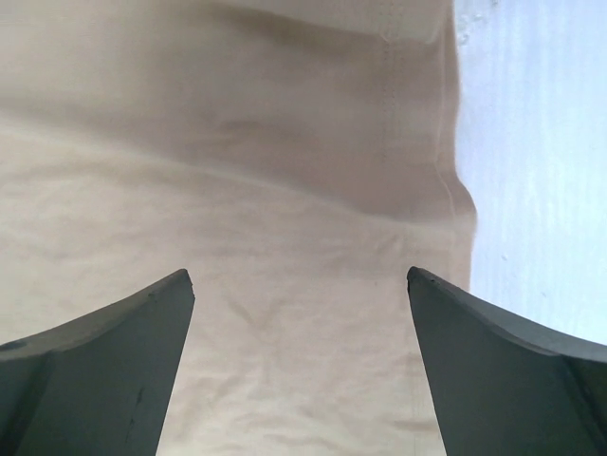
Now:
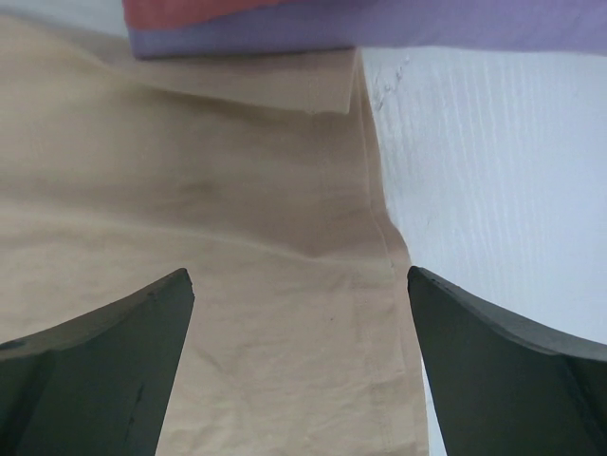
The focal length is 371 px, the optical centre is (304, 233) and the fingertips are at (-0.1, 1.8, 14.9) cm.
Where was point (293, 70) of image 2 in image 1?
out of view
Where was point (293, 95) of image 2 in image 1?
[369, 13]
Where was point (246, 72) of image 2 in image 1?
out of view
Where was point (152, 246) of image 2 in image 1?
[189, 188]
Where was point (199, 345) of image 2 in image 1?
[232, 298]
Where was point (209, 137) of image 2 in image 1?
[259, 65]
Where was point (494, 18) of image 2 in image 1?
out of view
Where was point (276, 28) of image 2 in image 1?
out of view
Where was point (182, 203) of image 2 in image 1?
[225, 142]
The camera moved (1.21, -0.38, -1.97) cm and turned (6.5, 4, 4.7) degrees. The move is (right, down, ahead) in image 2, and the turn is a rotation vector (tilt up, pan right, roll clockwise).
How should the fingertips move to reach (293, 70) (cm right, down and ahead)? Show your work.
In image 1: out of view, so can't triangulate
Depth by eye ≈ 15.2 cm
Right of the camera = (x - centre x) * depth / focal length = (293 - 304) * 15.2 / 371 = -0.5 cm
Down from the camera = (y - centre y) * depth / focal length = (70 - 233) * 15.2 / 371 = -6.7 cm
From the fingertips = (right, down, depth) - fingertips = (-0.5, -6.7, 15.2) - (-0.1, 1.8, 14.9) = (-0.4, -8.5, 0.3) cm
Between the fingers? no
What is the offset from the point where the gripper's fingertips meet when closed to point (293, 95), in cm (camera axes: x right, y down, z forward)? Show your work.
In image 1: (369, 13)
Lens distortion: small
Corrected for the turn = (369, 13) rotated by (-6.5, -4, -4.7) degrees = (324, 65)
Parallax in x = 324 - 293 = 31 px
Pixels from centre = 324 - 304 = 20 px
Depth = (focal length * move right - pixels from centre * move ahead) / parallax = (371 * 1.21 - 20 * (-1.97)) / 31 = (448.91 - (-39.4)) / 31 = 488.31 / 31 = 15.8 cm
Right of the camera = (x - centre x) * depth / focal length = (293 - 304) * 15.8 / 371 = -0.5 cm
Down from the camera = (y - centre y) * depth / focal length = (95 - 233) * 15.8 / 371 = -5.9 cm
From the fingertips = (right, down, depth) - fingertips = (-0.5, -5.9, 15.8) - (-0.1, 1.8, 14.9) = (-0.4, -7.7, 0.9) cm
Between the fingers? no
